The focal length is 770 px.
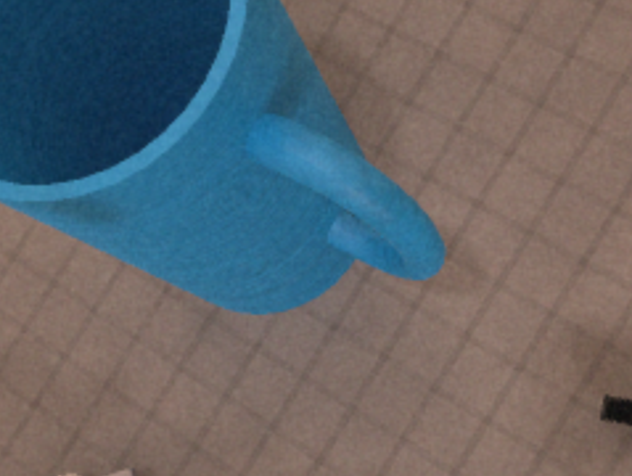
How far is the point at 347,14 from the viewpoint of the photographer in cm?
26.5

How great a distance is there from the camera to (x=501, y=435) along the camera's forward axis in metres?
0.21

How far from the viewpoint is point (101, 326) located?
0.26m

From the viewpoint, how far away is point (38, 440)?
25.3cm

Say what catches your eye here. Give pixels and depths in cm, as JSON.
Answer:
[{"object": "mug", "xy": [99, 59], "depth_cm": 21.3}]

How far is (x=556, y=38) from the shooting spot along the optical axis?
0.799 ft

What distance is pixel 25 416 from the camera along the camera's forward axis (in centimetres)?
25.7

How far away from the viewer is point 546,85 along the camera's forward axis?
240 millimetres

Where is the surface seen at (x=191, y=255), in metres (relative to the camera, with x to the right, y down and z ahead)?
(-0.028, 0.004, 0.178)

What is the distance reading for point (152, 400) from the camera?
0.809ft
